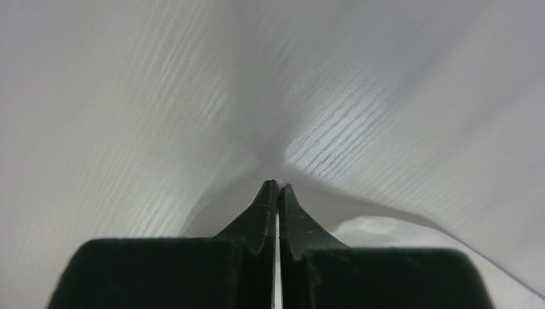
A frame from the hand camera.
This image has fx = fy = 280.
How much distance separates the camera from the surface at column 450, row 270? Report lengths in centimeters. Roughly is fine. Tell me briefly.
3 cm from the camera.
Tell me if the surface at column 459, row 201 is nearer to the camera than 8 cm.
No
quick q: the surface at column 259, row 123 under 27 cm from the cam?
Yes
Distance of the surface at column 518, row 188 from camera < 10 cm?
No
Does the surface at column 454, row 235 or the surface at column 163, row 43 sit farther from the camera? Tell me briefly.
the surface at column 454, row 235
